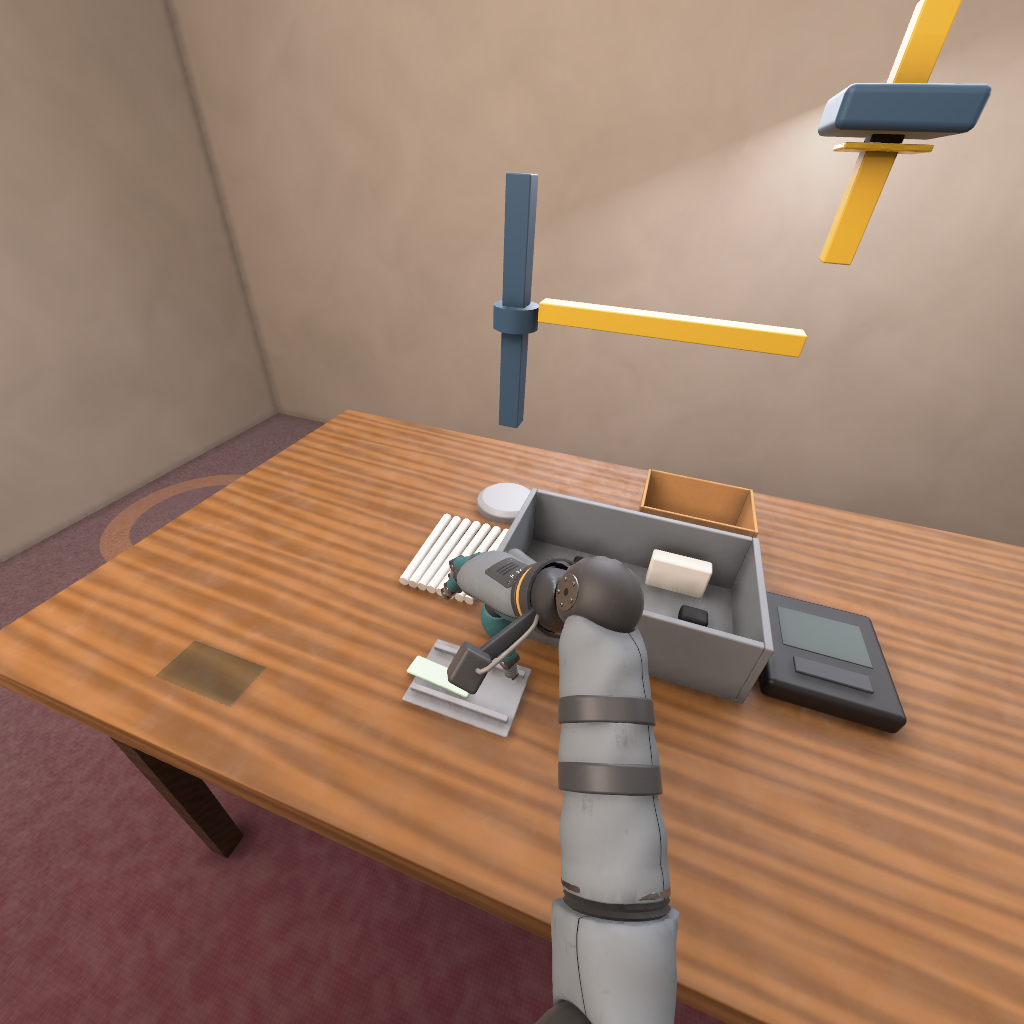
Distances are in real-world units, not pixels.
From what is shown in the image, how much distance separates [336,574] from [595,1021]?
0.647m

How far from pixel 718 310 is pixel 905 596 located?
1.431 meters

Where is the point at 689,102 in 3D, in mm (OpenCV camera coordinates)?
(587, -1354, 1549)

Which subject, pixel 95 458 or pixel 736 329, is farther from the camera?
pixel 95 458

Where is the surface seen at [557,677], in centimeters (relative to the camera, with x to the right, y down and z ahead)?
(6.1, 22.1, 62.5)

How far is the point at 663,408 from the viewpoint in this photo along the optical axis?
2.134 metres

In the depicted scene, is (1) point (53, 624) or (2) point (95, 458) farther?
(2) point (95, 458)

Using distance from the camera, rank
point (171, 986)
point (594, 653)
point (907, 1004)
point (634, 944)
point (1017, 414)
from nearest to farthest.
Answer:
point (634, 944), point (594, 653), point (907, 1004), point (171, 986), point (1017, 414)

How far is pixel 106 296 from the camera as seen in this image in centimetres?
192.6

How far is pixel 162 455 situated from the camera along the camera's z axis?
2302 millimetres

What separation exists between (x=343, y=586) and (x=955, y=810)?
81.3cm

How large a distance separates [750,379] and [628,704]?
79.43 inches

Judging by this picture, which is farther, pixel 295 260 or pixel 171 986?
pixel 295 260

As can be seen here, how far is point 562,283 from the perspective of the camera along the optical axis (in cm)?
198.3

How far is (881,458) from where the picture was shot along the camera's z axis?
6.395ft

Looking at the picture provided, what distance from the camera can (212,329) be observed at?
2400mm

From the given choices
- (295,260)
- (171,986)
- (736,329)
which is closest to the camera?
(736,329)

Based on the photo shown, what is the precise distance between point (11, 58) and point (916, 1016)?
9.677 feet

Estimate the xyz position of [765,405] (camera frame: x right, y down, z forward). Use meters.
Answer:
(1.074, -0.451, 1.984)

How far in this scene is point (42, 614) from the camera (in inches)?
26.46

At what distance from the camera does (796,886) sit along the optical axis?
451 mm

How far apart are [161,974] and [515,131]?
2.568m

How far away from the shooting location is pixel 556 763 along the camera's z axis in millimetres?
535
